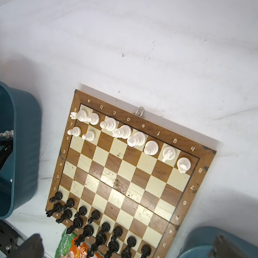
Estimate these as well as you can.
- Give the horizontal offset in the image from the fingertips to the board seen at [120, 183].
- 0.3 inches left
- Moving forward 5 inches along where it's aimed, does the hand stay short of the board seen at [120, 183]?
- Yep
